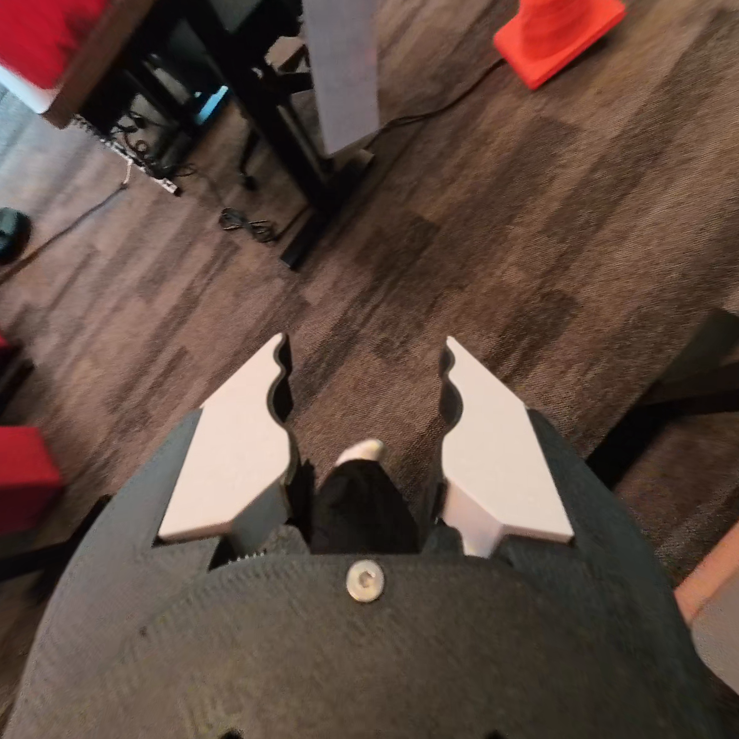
From the lens, the surface at (195, 480) is about 70 mm away.
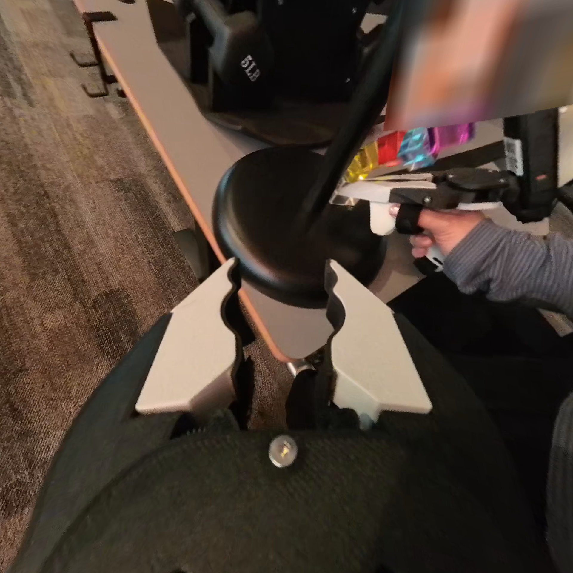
From the lens, the surface at (485, 275) is about 247 mm away.
